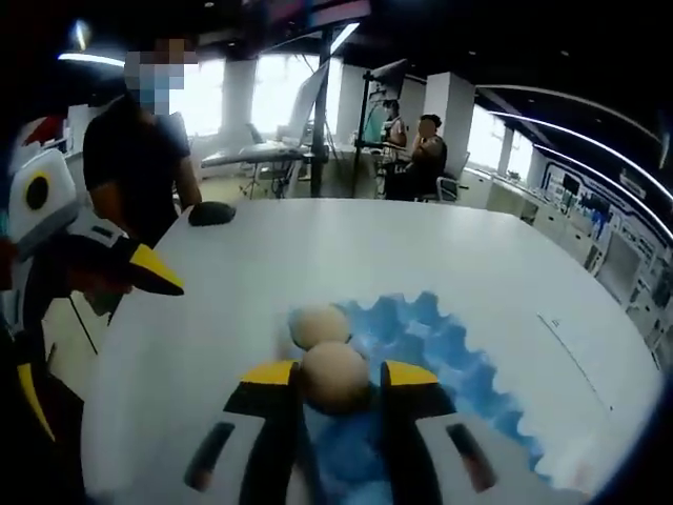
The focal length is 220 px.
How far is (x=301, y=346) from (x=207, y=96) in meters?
4.759

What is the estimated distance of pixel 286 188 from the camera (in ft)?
6.662

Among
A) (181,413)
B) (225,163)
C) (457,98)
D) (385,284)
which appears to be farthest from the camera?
(457,98)

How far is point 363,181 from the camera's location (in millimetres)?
1940

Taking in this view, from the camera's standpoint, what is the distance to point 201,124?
3014 mm

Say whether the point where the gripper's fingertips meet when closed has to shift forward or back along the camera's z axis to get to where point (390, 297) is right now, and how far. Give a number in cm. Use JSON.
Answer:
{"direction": "forward", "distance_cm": 6.8}

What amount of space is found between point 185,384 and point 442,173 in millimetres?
2217

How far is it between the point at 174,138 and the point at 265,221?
1.427ft

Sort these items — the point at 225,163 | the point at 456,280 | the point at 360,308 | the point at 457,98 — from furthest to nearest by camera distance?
the point at 457,98
the point at 225,163
the point at 456,280
the point at 360,308

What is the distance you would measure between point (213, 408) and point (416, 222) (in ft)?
1.556

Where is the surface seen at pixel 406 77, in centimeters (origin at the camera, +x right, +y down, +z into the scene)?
(144.8, -394.6, 340.0)

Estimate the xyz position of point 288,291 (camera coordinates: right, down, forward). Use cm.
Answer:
(-5.6, 3.5, 23.9)

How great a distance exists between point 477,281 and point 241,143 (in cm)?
441.5

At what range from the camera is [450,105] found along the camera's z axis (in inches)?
116.13

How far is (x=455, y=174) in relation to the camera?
1.856 meters

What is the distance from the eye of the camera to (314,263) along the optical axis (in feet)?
0.955

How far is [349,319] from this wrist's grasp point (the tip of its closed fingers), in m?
0.047

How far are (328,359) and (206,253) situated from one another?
265 mm

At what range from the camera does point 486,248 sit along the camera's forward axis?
399 millimetres

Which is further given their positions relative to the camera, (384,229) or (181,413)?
(384,229)

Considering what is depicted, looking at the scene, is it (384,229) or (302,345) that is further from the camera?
(384,229)

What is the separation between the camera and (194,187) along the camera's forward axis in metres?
0.574

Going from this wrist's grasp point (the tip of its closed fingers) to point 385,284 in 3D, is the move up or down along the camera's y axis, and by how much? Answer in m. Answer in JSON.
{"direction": "up", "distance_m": 0.025}

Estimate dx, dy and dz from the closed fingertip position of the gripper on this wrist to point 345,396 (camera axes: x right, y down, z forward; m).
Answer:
(-0.008, 0.017, -0.026)

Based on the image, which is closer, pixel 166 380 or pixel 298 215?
pixel 166 380

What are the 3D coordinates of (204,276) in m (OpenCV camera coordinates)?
(-0.170, 0.021, 0.242)

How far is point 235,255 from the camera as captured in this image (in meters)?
0.288
